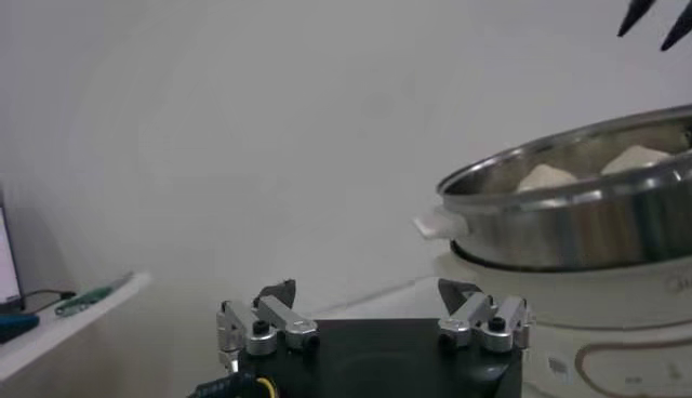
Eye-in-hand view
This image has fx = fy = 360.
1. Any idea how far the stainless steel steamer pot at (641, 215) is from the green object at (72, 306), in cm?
66.0 centimetres
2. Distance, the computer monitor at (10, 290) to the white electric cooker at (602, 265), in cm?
88.7 centimetres
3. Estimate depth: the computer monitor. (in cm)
63.2 centimetres
